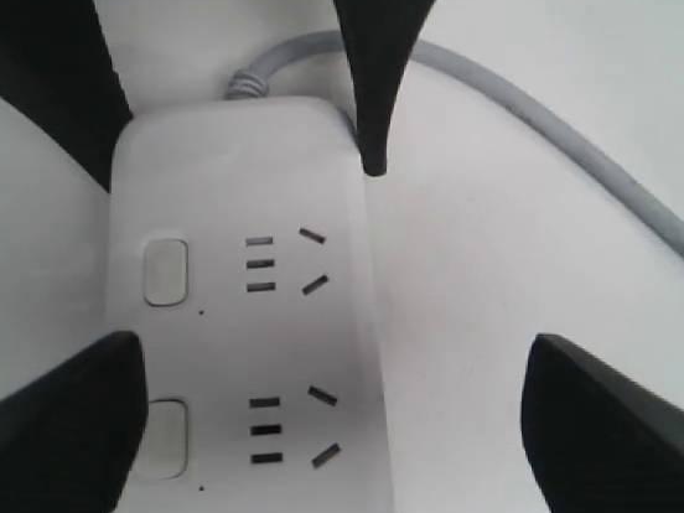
What depth would a depth sensor at the camera report for the surface at [347, 216]? [cm] A rough figure will do. Answer in a sentence.
The surface at [347, 216] is at a depth of 16 centimeters.

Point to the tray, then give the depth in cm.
I don't see the tray anywhere in the frame.

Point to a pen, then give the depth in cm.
I don't see any pen in this image.

Tell me how far into the scene the power strip @ [253, 338] sits, measured from the camera. [cm] A rough figure will do. Answer in a sentence.
Seen from the camera, the power strip @ [253, 338] lies at a depth of 15 centimeters.

